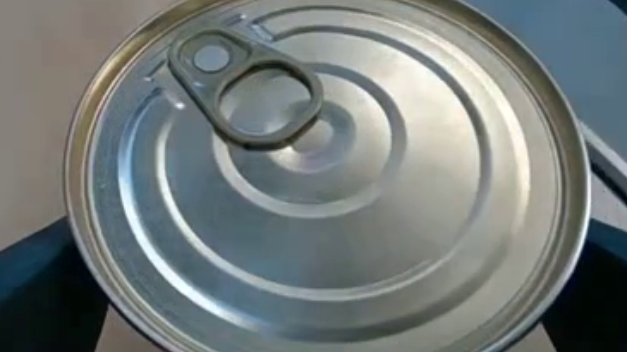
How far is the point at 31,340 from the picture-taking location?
0.243ft

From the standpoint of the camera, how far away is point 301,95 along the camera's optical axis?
3.69 inches

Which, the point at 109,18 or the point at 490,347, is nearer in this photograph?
the point at 490,347

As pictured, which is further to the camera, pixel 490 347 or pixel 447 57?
pixel 447 57

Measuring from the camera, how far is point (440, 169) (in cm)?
8.9

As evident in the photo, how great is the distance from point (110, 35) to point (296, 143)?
12.0 cm

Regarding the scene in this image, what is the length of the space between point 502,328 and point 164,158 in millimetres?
55

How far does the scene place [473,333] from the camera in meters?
0.079

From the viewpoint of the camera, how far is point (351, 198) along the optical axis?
0.086m

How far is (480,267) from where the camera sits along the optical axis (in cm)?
8.3

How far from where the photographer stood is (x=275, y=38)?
0.330ft

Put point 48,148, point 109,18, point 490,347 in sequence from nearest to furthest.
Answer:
point 490,347 < point 48,148 < point 109,18

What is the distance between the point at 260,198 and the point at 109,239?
0.023m

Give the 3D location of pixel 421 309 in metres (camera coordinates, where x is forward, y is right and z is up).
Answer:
(0.080, 0.015, -0.018)

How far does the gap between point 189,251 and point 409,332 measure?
33 mm

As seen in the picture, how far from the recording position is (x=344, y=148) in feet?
0.294

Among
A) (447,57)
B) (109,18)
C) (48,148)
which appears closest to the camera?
(447,57)

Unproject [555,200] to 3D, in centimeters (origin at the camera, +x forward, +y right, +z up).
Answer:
(8.8, 3.6, -0.3)

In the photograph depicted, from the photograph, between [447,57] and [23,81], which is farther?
[23,81]

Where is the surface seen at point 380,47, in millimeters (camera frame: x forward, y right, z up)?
(100, 12, 23)

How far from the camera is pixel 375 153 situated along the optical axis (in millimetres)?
90

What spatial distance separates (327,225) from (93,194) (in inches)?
1.43
